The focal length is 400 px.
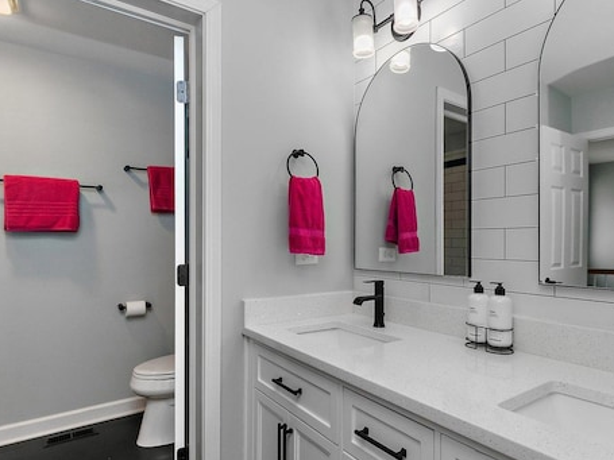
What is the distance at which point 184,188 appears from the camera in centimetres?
163

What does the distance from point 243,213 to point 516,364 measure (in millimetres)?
1114

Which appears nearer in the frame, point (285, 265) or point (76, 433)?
point (285, 265)

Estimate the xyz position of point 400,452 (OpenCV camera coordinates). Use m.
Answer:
(0.22, 0.53, 0.92)

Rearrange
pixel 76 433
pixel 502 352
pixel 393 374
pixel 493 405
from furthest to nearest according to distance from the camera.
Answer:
1. pixel 76 433
2. pixel 502 352
3. pixel 393 374
4. pixel 493 405

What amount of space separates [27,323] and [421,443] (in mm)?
2576

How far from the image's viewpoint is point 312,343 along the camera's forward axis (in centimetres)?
139

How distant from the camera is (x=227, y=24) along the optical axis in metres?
1.65

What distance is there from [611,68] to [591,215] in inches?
16.1

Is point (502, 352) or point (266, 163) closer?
point (502, 352)

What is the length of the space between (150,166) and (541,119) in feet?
8.20

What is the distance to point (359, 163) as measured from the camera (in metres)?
1.94

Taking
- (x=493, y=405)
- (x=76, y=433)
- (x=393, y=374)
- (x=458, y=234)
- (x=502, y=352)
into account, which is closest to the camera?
(x=493, y=405)

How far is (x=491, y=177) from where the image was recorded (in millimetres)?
1399

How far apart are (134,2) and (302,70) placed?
0.69 meters

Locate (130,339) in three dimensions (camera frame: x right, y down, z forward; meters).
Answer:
(-1.22, 0.76, 2.86)

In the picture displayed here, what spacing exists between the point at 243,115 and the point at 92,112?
1632 mm

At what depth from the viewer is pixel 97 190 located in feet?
9.12

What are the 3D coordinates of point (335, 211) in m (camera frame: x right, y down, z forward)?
(0.14, -0.09, 1.92)

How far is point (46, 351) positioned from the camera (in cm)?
261

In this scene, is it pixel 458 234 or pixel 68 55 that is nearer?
pixel 458 234

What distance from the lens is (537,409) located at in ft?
3.07

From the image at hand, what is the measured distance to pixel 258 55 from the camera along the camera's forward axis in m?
1.71
